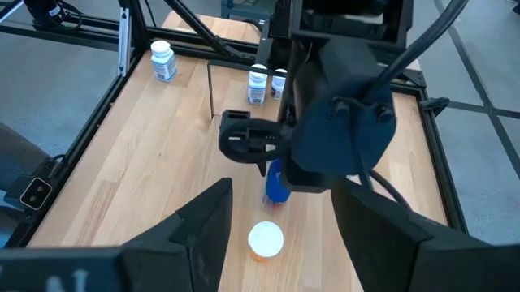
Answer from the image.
**Question:** For an observer opposite the camera and looking at it, does the white-capped bottle seen at (x=163, y=56) appear to the left of the white cap seen at (x=266, y=235)?
**Answer:** No.

**Question:** Imagine showing someone this image flipped left-to-right; which object would they see farther left, the white cap seen at (x=266, y=235) or the white-capped bottle seen at (x=163, y=56)?
**Answer:** The white cap.

**Question:** If depth is the z coordinate along the optical axis, pointing away from the lens, is the depth of the white-capped bottle seen at (x=163, y=56) lower than that of the white cap seen at (x=266, y=235)?
**Answer:** No.

